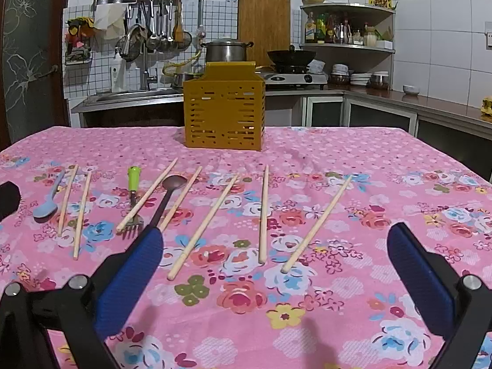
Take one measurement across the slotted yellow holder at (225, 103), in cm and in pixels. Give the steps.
Real span ≈ 15.3 cm
Opposite edges: (184, 106), (264, 106)
Apparent span = 264 − 184 = 80 px
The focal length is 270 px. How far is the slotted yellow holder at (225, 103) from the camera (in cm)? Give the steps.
Depth = focal length × real span / apparent span = 270 × 15.3 / 80 = 51.6 cm
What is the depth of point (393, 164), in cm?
44.7
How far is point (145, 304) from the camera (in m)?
0.16
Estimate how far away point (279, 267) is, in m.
0.21
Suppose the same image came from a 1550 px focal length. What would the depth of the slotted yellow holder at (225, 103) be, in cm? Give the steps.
Depth = focal length × real span / apparent span = 1550 × 15.3 / 80 = 296.4 cm
